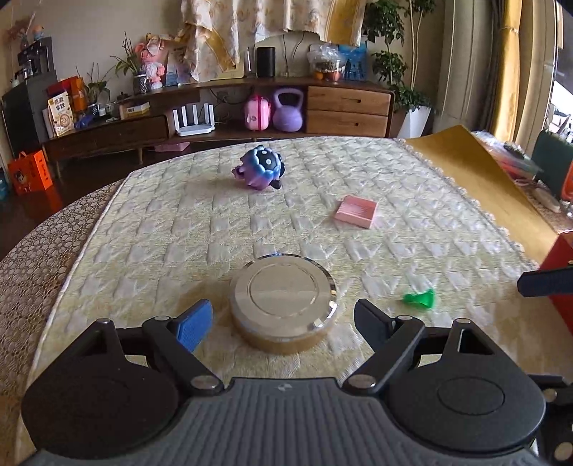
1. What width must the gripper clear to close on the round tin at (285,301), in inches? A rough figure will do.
3 inches
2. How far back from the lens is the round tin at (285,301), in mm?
173 millimetres
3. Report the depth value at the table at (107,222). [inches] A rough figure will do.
11 inches
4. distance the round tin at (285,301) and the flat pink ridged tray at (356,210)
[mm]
161 millimetres
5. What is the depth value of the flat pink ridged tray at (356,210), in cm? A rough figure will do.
29 centimetres
